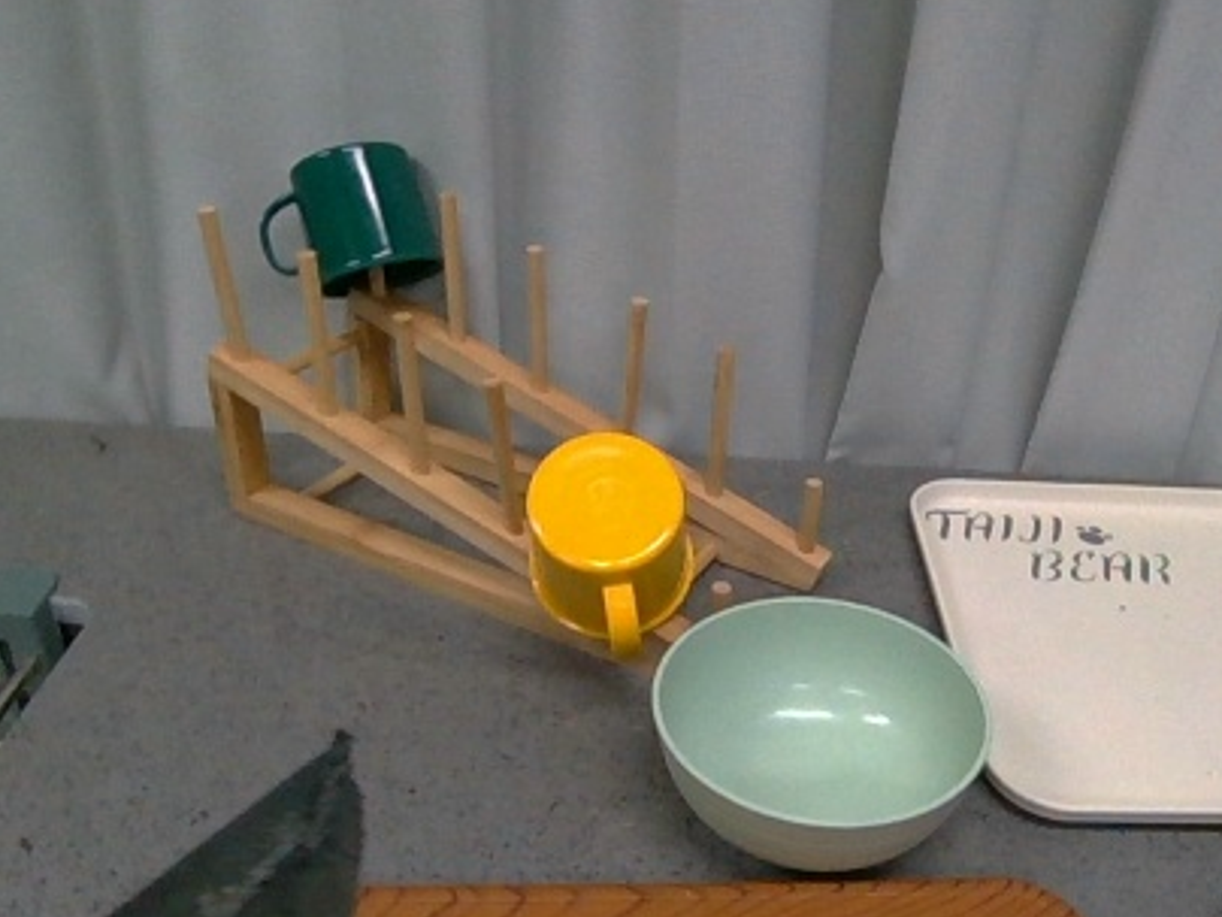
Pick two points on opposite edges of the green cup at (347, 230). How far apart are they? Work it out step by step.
True span ≈ 7.0 cm
Edges: (334, 150), (356, 278)
Span in the image = √((356 − 334)² + (278 − 150)²) = 130 px
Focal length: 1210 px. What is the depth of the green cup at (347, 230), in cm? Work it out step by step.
Depth = focal length × true span / span in the image = 1210 × 7.0 / 130 = 65.2 cm
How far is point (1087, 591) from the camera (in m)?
0.673
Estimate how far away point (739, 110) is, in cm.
65.0
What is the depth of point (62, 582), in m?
0.623
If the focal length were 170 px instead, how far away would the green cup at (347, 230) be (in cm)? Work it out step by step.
Depth = focal length × true span / span in the image = 170 × 7.0 / 130 = 9.2 cm
